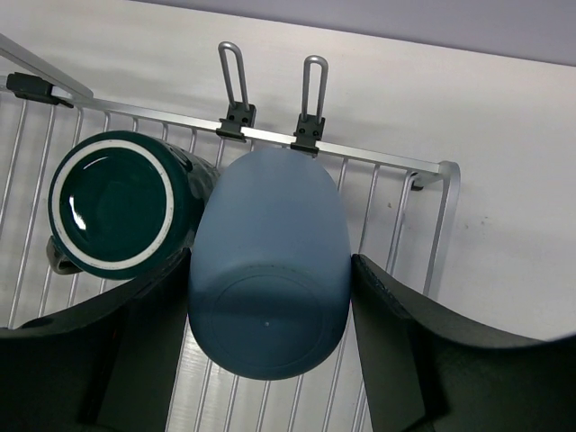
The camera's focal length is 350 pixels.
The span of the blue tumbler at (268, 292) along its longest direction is 0.097 meters.
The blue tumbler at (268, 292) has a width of 0.056 meters.
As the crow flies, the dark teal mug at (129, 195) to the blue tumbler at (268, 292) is 0.112 meters.
